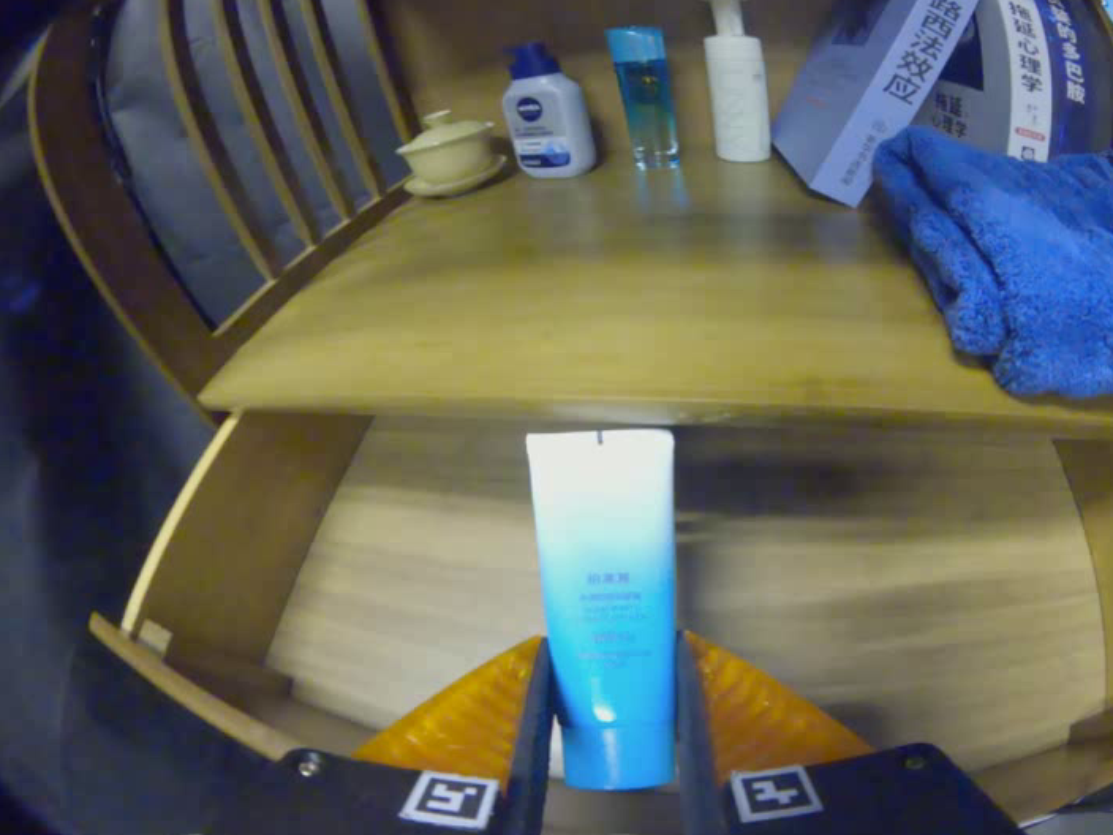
(1) how wide the blue tube near 599,470 is?
A) 0.03 meters B) 0.02 meters
Solution: A) 0.03 meters
